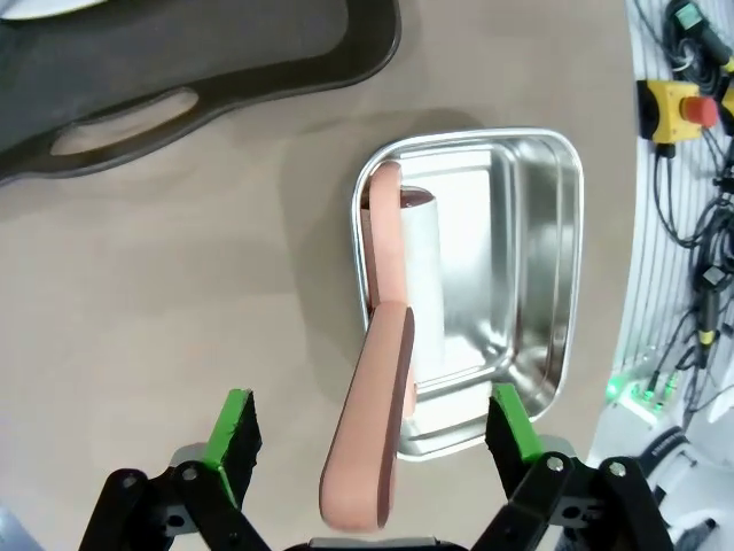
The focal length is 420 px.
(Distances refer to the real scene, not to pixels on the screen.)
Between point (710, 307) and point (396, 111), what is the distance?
0.672m

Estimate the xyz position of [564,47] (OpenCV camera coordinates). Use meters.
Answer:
(0.133, -0.157, 0.226)

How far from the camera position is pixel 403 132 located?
0.223 metres

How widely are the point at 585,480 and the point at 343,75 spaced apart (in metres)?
0.191

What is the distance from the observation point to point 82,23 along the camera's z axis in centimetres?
15.3

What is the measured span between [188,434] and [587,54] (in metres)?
0.382

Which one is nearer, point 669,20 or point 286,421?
point 286,421

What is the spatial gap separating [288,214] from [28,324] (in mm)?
183

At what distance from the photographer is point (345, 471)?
4.07 inches

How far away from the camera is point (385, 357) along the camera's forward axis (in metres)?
0.151

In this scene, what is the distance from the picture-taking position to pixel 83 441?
0.235 metres

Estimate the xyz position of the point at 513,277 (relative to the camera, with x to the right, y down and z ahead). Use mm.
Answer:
(99, -3, 270)

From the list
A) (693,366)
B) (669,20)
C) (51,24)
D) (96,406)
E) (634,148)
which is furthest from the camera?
(693,366)

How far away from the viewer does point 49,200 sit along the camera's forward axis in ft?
0.598

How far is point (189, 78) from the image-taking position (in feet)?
0.599

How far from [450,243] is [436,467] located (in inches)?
7.64

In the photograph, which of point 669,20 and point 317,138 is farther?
point 669,20

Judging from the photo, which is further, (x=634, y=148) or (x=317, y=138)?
(x=634, y=148)

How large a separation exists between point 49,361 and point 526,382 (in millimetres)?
322

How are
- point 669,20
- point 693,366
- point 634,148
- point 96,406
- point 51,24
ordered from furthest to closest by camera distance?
point 693,366
point 669,20
point 634,148
point 96,406
point 51,24

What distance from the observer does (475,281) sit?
270mm

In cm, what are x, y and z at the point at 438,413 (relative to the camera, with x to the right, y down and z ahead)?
(4.8, 8.7, 26.4)

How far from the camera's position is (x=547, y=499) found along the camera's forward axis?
0.081 meters
